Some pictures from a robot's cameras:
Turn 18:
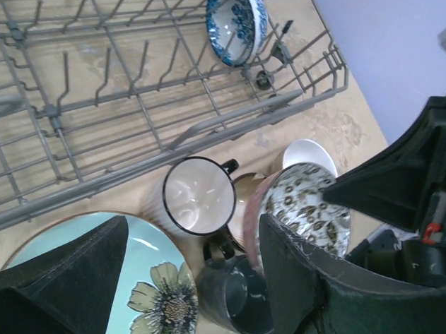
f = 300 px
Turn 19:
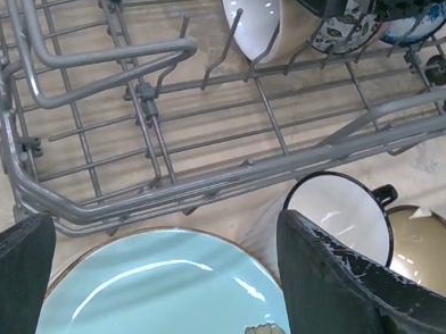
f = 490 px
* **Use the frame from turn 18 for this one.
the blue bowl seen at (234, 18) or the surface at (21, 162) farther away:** blue bowl seen at (234, 18)
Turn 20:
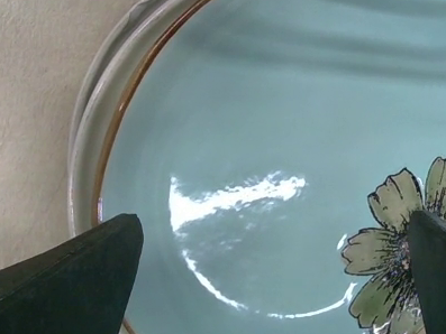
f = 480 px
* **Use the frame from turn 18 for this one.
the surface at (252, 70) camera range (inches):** 21.5
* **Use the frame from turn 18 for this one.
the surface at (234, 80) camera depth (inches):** 20.6
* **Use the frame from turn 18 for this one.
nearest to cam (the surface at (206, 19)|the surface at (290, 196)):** surface at (290, 196)
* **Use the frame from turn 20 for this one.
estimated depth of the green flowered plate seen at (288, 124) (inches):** 8.0
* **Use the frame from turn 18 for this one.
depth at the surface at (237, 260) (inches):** 13.7
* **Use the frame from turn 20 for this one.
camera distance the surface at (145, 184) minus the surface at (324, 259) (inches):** -1.8
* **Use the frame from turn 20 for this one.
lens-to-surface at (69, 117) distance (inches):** 9.0
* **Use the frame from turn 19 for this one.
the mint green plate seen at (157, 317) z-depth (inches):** 13.1
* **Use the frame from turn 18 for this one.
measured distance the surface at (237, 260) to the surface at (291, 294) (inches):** 10.4
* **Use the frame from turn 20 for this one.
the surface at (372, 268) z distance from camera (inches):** 9.5
